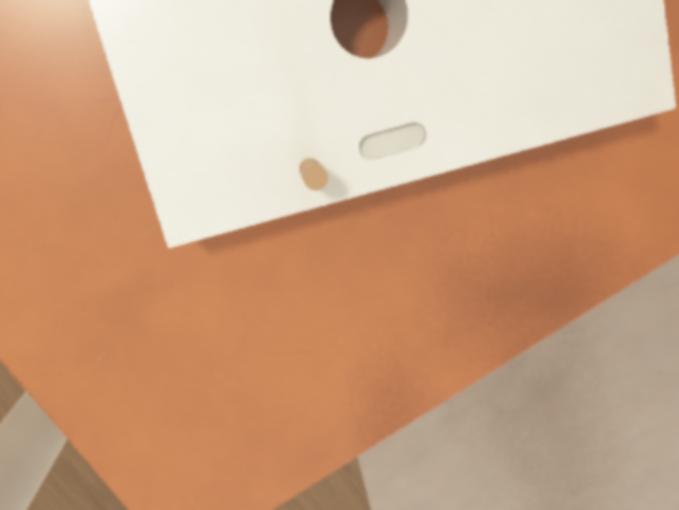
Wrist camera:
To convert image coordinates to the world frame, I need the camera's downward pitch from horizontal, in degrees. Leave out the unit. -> 77
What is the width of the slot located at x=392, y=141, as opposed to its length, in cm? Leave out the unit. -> 1
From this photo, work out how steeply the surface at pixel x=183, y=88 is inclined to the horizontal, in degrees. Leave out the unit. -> 0
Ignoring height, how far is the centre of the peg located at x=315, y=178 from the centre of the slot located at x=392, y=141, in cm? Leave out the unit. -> 3
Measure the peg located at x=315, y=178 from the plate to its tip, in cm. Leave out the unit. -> 3
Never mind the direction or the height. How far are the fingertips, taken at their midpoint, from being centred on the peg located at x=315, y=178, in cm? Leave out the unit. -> 3
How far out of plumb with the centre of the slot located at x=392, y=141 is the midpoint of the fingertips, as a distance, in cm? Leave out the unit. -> 6
